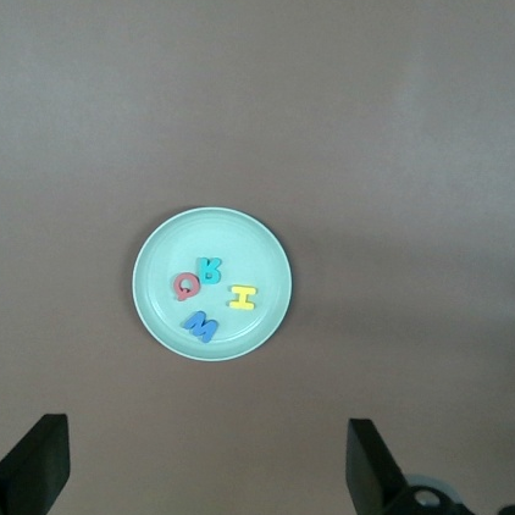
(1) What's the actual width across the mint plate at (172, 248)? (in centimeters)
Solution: It's about 20.2 cm across.
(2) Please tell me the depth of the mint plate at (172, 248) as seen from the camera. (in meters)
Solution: It's 0.607 m away.
